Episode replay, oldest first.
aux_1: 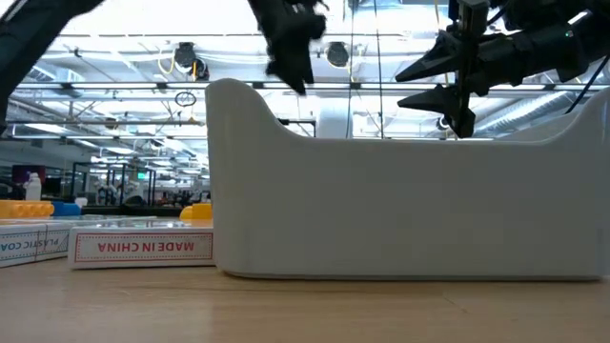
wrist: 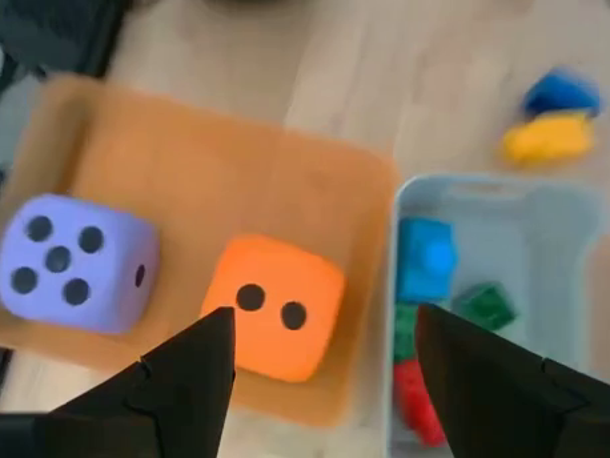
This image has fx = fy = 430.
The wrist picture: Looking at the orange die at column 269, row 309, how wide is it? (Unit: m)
About 0.08 meters across.
